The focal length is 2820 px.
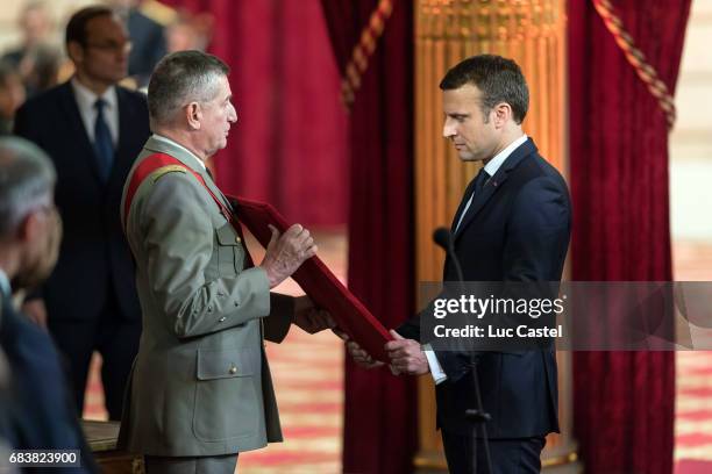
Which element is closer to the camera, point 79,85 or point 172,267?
point 172,267

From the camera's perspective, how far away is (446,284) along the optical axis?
6977 mm

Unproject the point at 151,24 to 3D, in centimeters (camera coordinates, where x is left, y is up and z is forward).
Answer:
(170, 177, 2350)

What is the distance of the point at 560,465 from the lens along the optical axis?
10703mm

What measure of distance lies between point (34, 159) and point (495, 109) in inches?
89.7

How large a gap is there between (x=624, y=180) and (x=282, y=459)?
2.30 m

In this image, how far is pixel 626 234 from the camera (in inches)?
426

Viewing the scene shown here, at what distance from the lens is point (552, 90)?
1044cm

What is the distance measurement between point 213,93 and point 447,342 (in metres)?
0.86

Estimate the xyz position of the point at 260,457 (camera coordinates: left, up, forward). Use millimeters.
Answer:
(422, -970, 12406)

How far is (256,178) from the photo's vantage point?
30547mm

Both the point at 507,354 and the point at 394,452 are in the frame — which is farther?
the point at 394,452

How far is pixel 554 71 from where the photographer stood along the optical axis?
34.2 feet

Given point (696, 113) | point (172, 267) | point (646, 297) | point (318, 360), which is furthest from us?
point (696, 113)

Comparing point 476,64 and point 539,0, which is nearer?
point 476,64

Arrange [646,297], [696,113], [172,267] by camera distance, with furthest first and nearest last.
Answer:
[696,113], [646,297], [172,267]

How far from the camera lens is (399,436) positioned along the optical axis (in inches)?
437

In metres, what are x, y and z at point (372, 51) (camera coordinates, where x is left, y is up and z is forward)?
(-0.07, 0.72, 10.90)

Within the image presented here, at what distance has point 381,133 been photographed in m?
10.9

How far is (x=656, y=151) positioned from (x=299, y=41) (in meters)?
19.9

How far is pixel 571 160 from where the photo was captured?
35.8 feet

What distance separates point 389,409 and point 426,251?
78 centimetres

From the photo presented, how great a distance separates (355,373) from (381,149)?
90 cm
